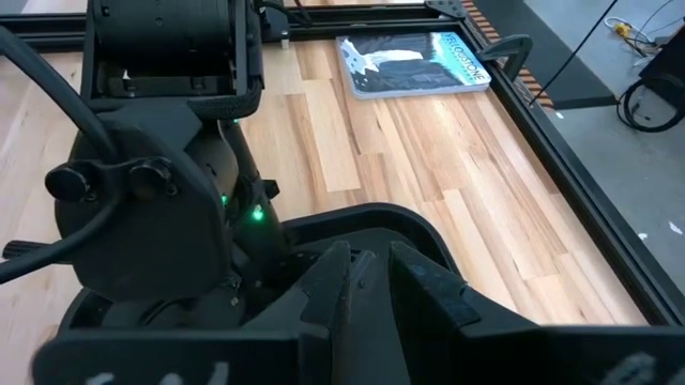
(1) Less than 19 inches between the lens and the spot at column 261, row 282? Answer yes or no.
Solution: yes
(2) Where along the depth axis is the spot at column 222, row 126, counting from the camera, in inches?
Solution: 8.0 inches
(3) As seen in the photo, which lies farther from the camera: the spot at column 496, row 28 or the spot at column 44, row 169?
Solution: the spot at column 496, row 28
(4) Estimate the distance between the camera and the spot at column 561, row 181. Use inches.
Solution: 17.3 inches
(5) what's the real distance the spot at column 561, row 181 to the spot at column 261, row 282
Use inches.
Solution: 15.7 inches
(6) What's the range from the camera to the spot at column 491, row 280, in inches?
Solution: 14.3 inches
